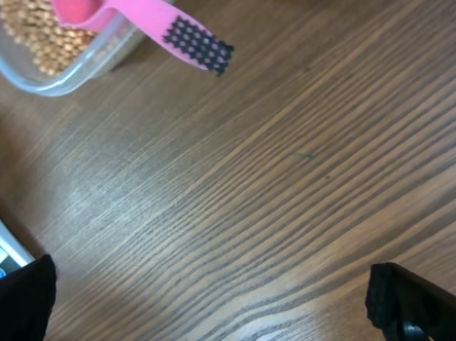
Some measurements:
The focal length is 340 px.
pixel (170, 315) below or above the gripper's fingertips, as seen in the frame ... below
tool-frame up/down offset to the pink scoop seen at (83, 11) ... 3in up
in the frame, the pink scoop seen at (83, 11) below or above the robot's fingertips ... above
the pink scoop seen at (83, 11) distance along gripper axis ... 7in
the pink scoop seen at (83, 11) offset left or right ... 4in to the left
